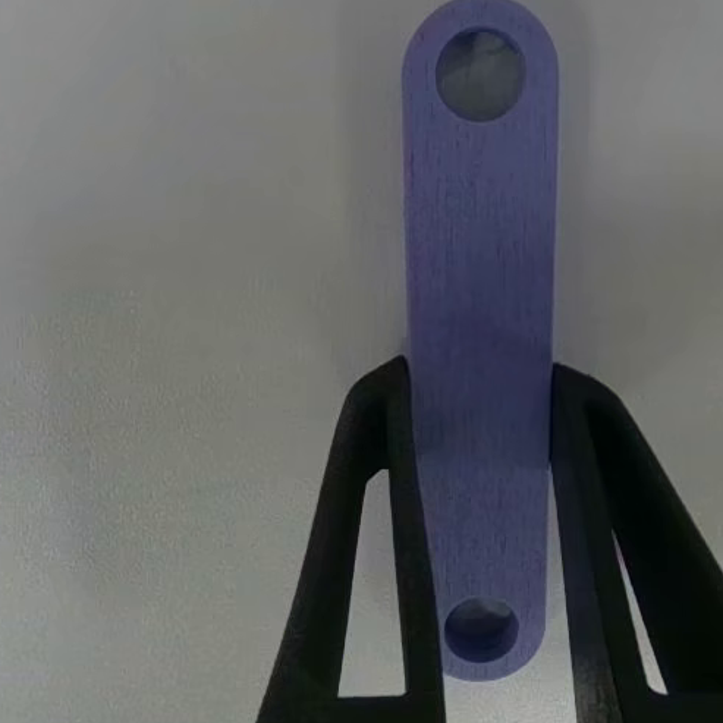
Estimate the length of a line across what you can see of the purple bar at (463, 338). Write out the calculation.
True size ~ 1.7 cm
Edge pixels: (406, 338), (552, 338)
Apparent size = 552 - 406 = 146 px
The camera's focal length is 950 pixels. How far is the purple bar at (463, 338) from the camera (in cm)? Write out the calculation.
Distance = focal length * true size / apparent size = 950 * 1.7 / 146 = 11.1 cm
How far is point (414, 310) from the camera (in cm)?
10.9
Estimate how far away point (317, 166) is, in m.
0.116
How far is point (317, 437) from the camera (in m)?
0.127
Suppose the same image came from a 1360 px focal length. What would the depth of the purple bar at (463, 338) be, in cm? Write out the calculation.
Distance = focal length * true size / apparent size = 1360 * 1.7 / 146 = 15.8 cm
